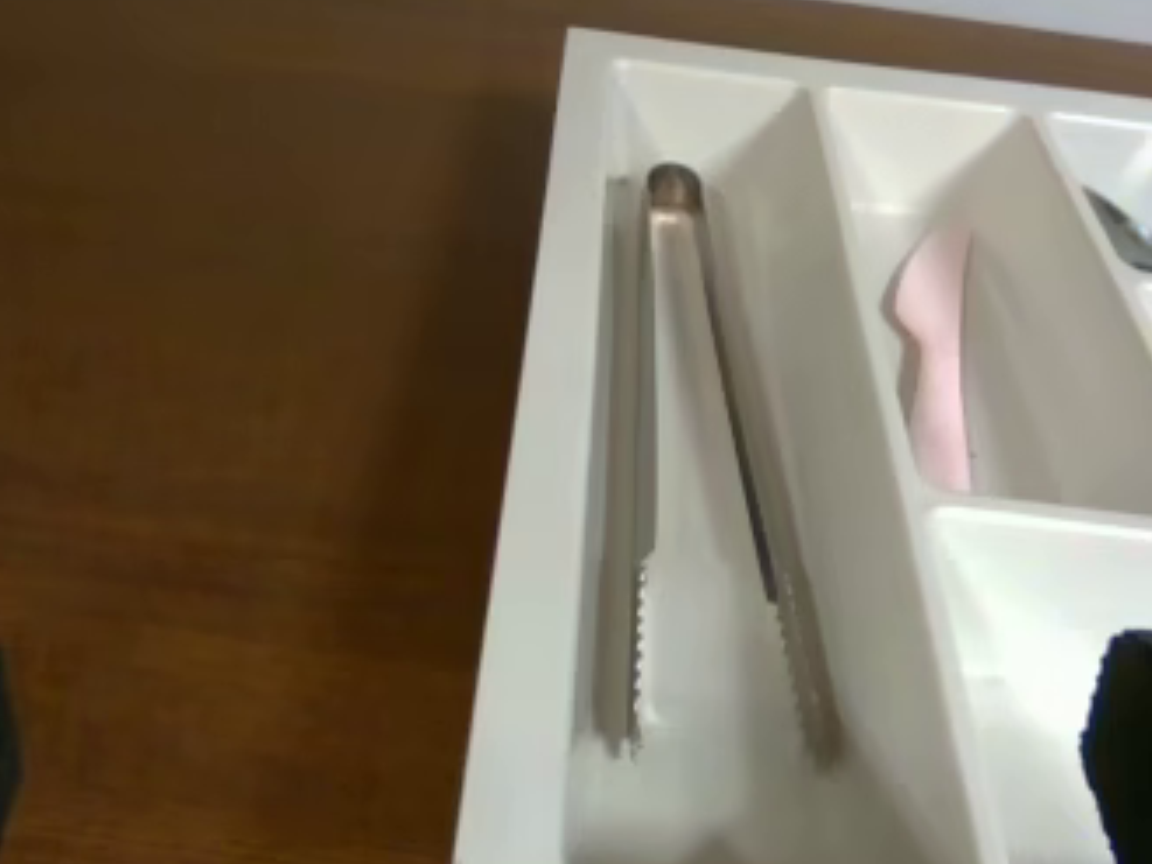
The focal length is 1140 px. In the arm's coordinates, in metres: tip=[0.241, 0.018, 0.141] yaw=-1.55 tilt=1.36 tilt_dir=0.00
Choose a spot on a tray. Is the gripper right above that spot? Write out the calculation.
Tray: pixel (530, 578)
Going straight down, the gripper lands: below the picture
Gap right in the picture ≈ 0.006 m
Gap up in the picture ≈ 0.090 m
Picture right, in the arm's axes = (cos(yaw), sin(yaw)) = (cos(-1.55), sin(-1.55)) = (0.021, -1.000)
Picture up, in the arm's axes = (-sin(yaw), cos(yaw)) = (1.000, 0.021)
Move = gap right * picture right + gap up * picture up = 0.006 * (0.021, -1.000) + 0.090 * (1.000, 0.021) = (0.090, -0.004) m
Target = tip + move = (0.241, 0.018) + (0.090, -0.004) = (0.331, 0.014) m
Length of the move = sqrt(0.090^2 + (-0.004)^2) = 0.090 m
Lined up (within 0.02 m)? 0.090 >= 0.02, so no
